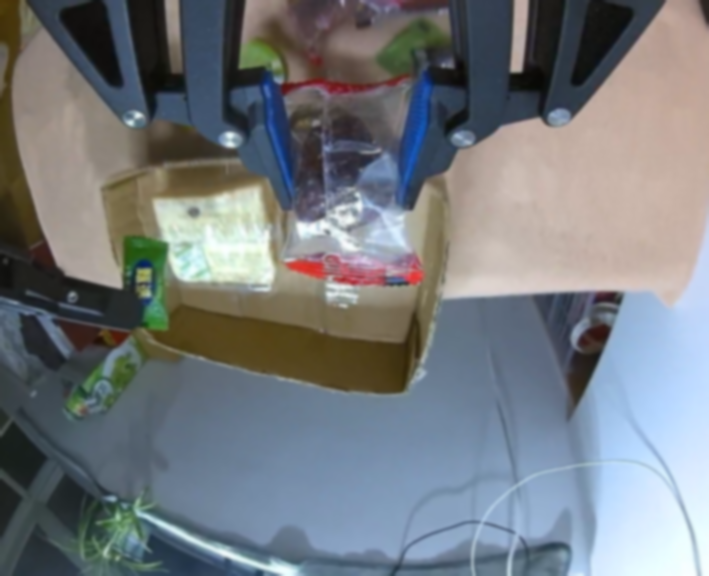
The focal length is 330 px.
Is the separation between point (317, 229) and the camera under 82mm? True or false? false
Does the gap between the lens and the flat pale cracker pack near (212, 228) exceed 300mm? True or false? false
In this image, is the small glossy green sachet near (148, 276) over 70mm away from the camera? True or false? true
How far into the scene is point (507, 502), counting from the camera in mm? 409
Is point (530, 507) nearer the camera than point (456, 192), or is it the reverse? point (456, 192)
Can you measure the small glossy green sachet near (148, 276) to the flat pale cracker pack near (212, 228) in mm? 100
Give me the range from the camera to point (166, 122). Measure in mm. 217
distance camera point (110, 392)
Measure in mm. 673
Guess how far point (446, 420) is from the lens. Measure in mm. 575
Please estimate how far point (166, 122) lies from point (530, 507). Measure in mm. 692
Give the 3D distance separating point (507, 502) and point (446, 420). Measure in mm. 208
